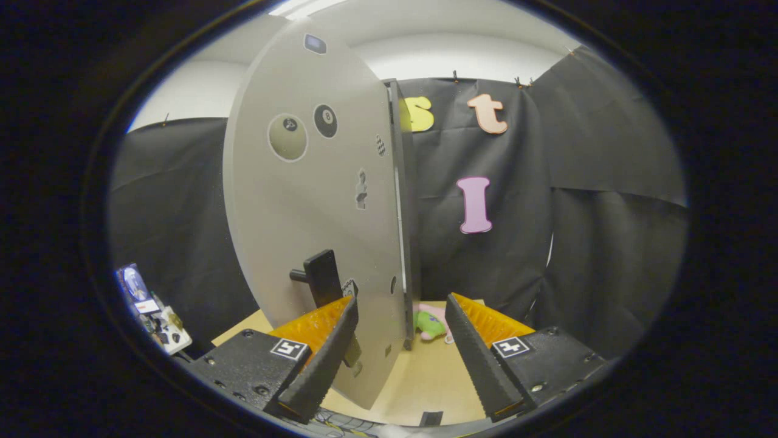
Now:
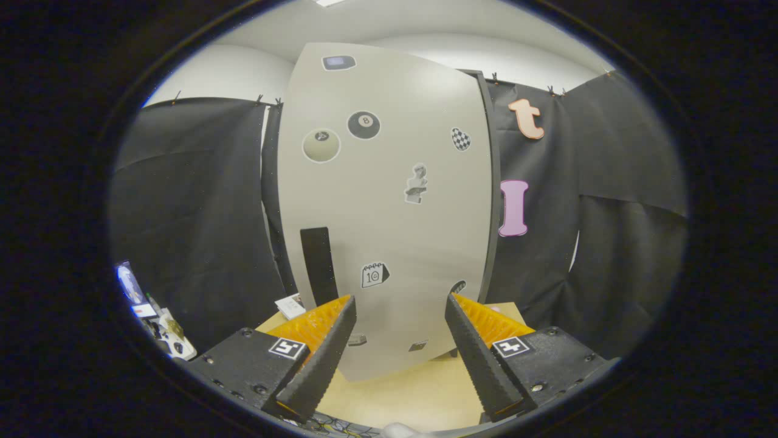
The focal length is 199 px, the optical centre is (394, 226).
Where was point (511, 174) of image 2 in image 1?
[470, 171]
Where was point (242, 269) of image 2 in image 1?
[233, 271]
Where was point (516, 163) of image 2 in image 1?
[476, 160]
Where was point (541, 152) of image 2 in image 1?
[504, 146]
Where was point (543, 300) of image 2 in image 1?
[520, 297]
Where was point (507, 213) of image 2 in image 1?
[468, 210]
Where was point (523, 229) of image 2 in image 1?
[487, 225]
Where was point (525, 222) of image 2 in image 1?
[489, 218]
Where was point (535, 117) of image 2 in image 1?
[497, 111]
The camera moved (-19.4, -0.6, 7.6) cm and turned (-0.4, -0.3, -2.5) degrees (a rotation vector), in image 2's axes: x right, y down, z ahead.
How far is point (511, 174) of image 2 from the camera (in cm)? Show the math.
Match in image 1: (470, 171)
Lens distortion: too large to triangulate
Depth ~ 90.7 cm
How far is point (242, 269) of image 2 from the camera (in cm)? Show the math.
Match in image 1: (233, 271)
Lens distortion: too large to triangulate
Depth ~ 108.6 cm
